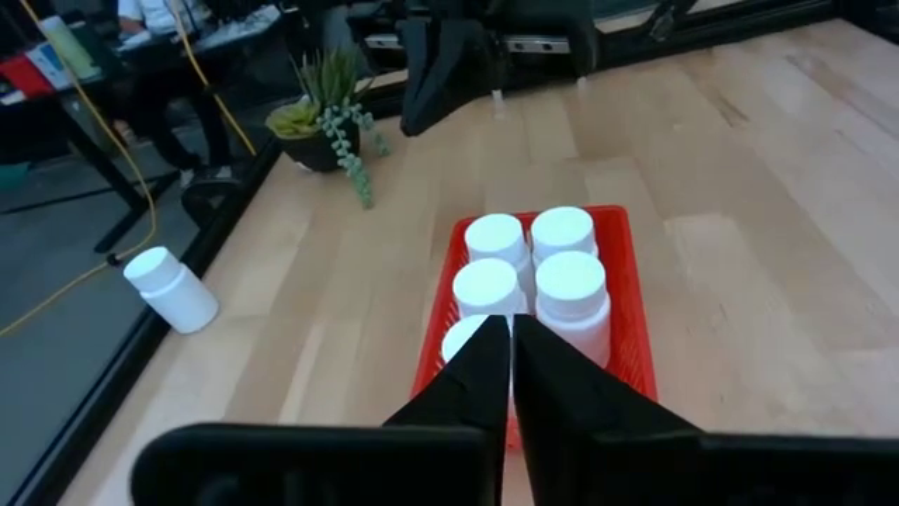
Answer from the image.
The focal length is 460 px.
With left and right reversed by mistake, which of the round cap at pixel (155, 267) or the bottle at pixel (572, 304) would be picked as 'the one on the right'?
the round cap

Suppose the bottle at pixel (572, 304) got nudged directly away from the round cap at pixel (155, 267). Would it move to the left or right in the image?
right

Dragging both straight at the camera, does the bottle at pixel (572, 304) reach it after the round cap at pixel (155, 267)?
no

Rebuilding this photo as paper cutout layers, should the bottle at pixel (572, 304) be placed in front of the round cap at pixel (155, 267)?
yes

